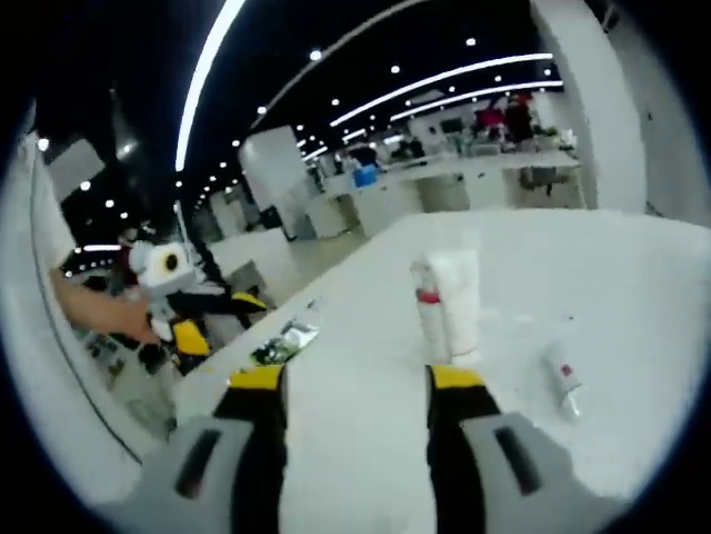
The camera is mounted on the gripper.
closest to cam between the surface at 446,263 and the surface at 399,80? Use a full sentence.
Comparing the surface at 446,263 with the surface at 399,80, the nearer to the camera is the surface at 446,263.
Out of the surface at 364,197 and the surface at 359,432, which is closer in? Use a full sentence.
In the depth comparison of the surface at 364,197 and the surface at 359,432, the closer one is the surface at 359,432.
The surface at 474,273 is how far from the camera (feet)? Use a full sentence.
The surface at 474,273 lies at roughly 0.8 ft from the camera.
Do you think the surface at 321,166 or the surface at 207,148 is closer to the camera? Use a full sentence.
Out of the surface at 321,166 and the surface at 207,148, closest to the camera is the surface at 207,148.
what's the real distance the surface at 359,432 to the surface at 364,197
I need it in feet. Use a full sentence.
In the real scene, the surface at 359,432 and the surface at 364,197 are separated by 9.4 ft, point to point.
